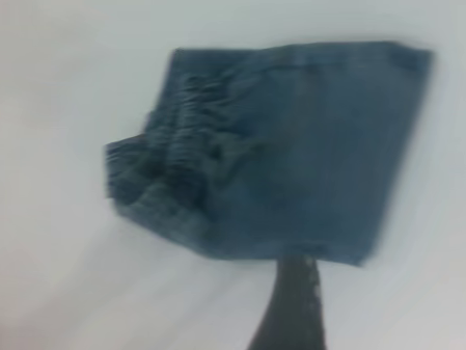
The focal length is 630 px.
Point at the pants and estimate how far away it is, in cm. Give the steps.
Position in the image: (302, 152)
Endpoints: (262, 259), (272, 48)
Size in the image = sqrt((272 - 262)**2 + (259 - 48)**2) = 211 px
Real size ~ 20.8 cm
Depth = focal length * real size / size in the image = 630 * 20.8 / 211 = 62.1 cm
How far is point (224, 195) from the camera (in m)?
0.60
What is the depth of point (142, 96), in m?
0.70
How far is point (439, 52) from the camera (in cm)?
57.3
